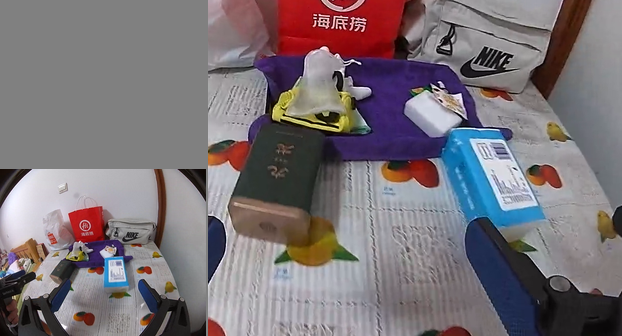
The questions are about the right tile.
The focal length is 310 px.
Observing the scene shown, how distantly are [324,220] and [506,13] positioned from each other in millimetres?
556

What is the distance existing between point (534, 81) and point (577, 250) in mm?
595

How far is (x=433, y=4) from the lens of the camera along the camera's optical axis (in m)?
0.52

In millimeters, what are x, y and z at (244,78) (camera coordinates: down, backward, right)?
(-150, -446, -288)

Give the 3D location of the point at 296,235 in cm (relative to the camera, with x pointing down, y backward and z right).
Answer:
(7.0, -28.3, -11.5)

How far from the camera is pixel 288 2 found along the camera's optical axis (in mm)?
435

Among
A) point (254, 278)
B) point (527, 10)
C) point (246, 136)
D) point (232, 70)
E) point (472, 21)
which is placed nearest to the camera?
point (254, 278)

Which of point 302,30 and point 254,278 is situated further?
point 302,30

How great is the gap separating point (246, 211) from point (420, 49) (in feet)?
1.53

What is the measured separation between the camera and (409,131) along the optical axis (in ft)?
1.55

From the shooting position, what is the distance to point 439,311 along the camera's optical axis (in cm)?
30.4

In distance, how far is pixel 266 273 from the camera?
269 millimetres

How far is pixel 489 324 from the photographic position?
12.12 inches

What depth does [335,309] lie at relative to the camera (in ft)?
0.89

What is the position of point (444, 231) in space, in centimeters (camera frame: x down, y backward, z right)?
(7.9, -37.8, 3.8)

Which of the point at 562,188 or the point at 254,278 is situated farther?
the point at 562,188

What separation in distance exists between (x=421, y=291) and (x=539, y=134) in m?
0.43

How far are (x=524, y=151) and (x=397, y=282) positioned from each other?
34.4 cm

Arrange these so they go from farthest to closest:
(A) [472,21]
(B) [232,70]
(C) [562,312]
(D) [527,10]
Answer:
1. (D) [527,10]
2. (A) [472,21]
3. (B) [232,70]
4. (C) [562,312]

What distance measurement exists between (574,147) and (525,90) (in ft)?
0.66

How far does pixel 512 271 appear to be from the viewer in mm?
88

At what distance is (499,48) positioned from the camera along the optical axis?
1.916ft

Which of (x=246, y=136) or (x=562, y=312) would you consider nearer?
(x=562, y=312)
